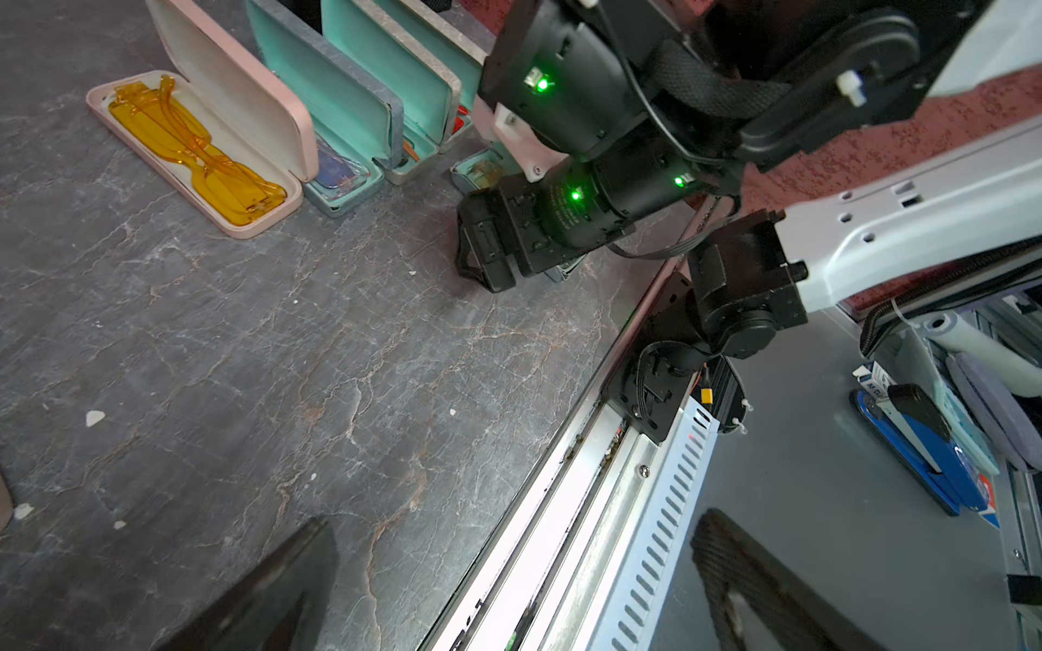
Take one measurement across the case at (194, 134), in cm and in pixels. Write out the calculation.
Actual size: about 11.8 cm
Opposite edges: (159, 173), (259, 62)
Size in the image = sqrt((259 - 159)^2 + (173 - 62)^2) = 149 px
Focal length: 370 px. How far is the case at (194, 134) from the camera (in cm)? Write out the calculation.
Distance from the camera = focal length * actual size / size in the image = 370 * 11.8 / 149 = 29.3 cm
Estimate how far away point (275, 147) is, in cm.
30.8
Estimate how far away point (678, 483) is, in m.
0.33
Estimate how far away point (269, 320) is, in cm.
27.8
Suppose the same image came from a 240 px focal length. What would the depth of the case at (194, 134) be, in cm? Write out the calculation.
Distance from the camera = focal length * actual size / size in the image = 240 * 11.8 / 149 = 19.0 cm
